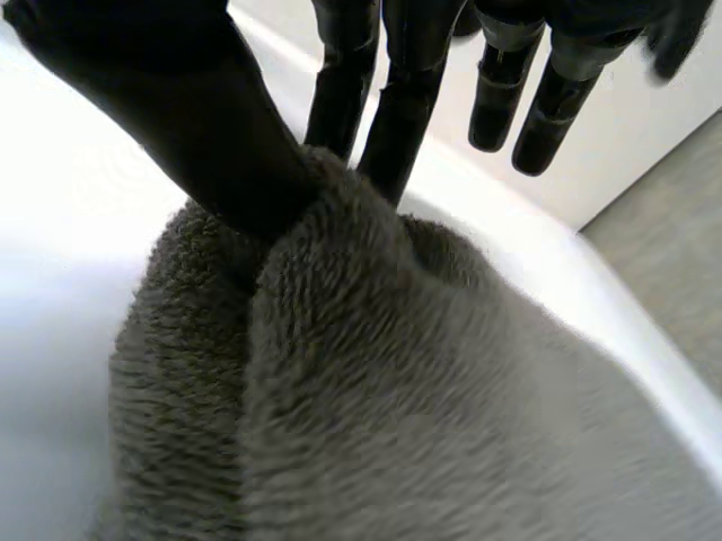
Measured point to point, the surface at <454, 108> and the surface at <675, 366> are 476 millimetres apart.
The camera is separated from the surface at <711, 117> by 723 millimetres.
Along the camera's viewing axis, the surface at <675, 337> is 648 millimetres out.
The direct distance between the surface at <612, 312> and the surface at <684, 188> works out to 292 millimetres.
